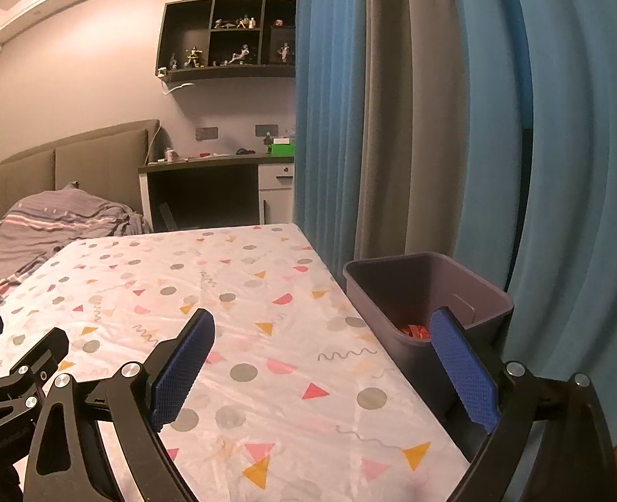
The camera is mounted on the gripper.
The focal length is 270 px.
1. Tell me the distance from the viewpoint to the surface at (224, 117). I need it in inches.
73.2 inches
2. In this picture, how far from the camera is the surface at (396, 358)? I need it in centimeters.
31.2 centimeters
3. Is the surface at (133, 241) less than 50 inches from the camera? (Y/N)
Y
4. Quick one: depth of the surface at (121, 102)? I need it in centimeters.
155.1 centimeters
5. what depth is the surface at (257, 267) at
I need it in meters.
0.557 meters
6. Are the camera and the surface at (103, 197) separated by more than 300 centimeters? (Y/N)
N
